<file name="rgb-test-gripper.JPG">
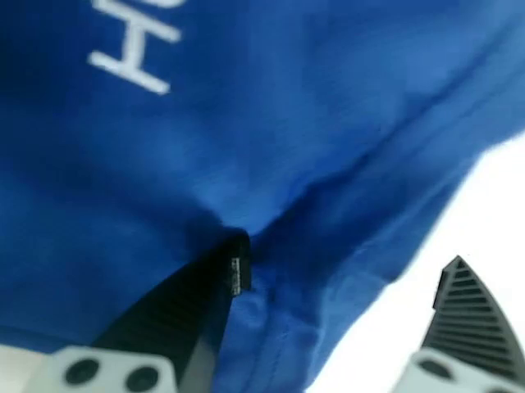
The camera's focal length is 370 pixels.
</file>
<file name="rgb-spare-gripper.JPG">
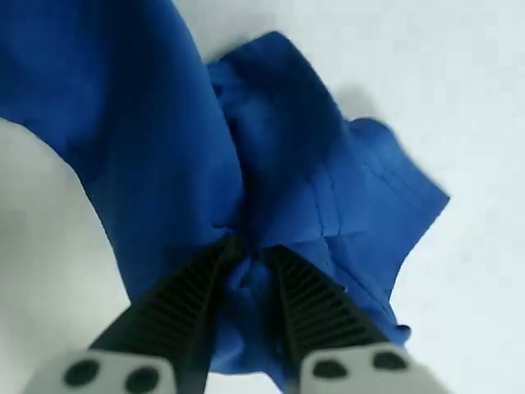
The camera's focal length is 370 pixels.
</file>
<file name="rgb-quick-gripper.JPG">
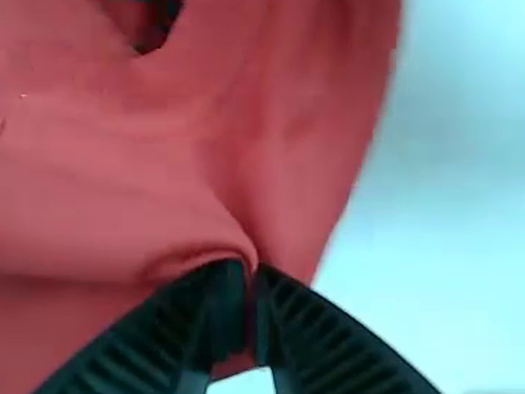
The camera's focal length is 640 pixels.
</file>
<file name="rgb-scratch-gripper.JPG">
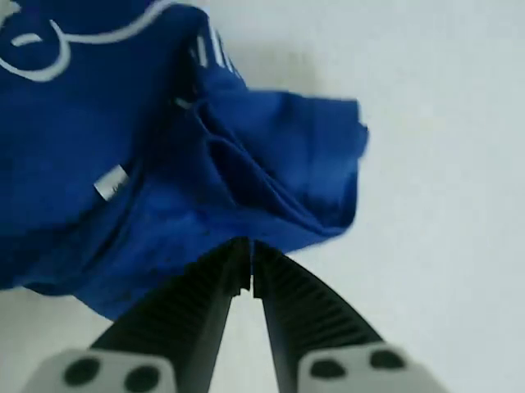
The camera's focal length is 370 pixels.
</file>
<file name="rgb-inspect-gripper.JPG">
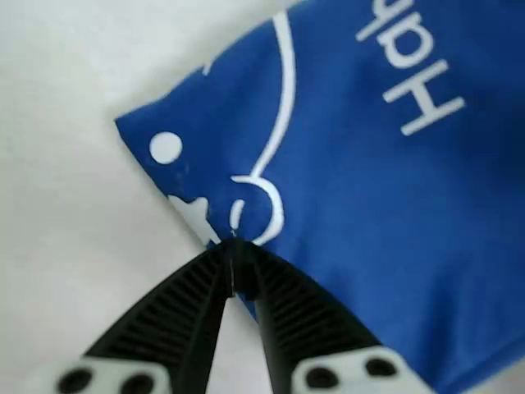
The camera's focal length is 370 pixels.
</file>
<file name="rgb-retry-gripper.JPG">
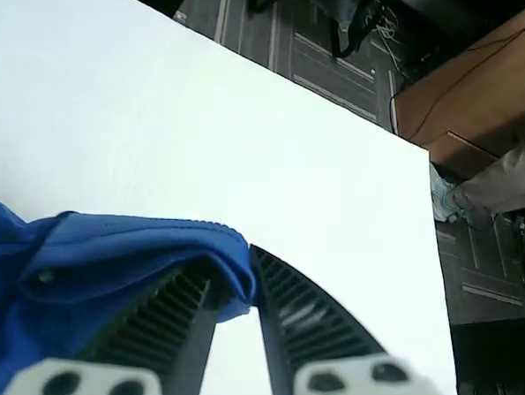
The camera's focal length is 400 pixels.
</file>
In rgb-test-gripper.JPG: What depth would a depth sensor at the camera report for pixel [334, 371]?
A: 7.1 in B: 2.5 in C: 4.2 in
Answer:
A
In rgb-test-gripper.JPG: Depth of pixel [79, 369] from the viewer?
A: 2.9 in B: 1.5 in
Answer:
A
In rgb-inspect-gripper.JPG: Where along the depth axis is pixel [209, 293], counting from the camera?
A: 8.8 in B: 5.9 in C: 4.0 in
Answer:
C
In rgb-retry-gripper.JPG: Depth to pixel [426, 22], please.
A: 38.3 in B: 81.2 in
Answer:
B
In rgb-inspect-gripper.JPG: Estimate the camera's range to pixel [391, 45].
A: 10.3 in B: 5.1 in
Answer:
B
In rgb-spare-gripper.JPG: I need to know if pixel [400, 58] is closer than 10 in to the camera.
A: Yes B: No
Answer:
A
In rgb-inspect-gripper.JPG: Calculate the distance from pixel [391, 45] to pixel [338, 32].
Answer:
0.8 in
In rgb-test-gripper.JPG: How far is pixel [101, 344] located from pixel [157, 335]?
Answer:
0.5 in
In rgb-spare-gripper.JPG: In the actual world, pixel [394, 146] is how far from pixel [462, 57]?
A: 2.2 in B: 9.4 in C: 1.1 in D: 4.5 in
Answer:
A
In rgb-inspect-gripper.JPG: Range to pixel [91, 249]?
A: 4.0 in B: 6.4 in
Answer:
B
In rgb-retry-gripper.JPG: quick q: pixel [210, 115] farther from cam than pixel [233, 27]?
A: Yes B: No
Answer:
B
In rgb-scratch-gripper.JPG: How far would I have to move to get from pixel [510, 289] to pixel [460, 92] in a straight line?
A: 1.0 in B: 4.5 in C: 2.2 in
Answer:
B
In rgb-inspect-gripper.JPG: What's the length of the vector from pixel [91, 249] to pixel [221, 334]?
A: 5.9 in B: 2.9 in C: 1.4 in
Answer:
B
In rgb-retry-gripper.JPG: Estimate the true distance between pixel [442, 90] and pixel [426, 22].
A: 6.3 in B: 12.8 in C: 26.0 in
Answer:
C
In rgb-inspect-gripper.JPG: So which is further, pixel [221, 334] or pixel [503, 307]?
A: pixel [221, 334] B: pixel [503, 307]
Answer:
A
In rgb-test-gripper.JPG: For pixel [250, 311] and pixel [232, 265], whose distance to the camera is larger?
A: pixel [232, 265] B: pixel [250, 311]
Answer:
B
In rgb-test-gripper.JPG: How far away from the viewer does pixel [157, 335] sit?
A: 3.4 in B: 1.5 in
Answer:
A
